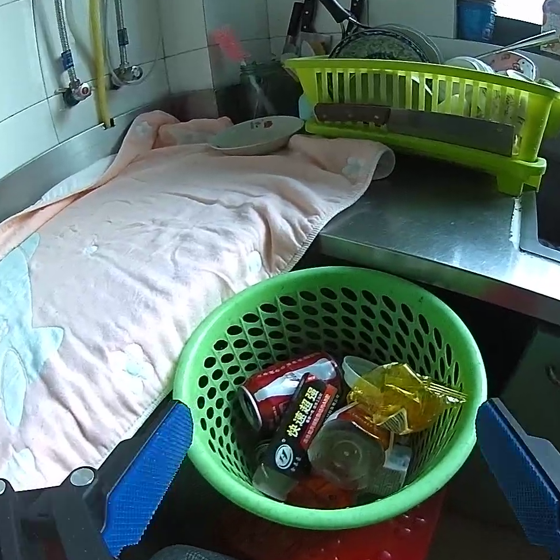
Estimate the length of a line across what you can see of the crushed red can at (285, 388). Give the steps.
Physical size ≈ 11.8 cm
Edges: (244, 415), (333, 358)
Size in the image = √((333 - 244)² + (415 - 358)²) = 106 px
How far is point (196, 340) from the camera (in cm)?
31.6
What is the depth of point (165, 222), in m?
0.416
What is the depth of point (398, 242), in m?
0.374
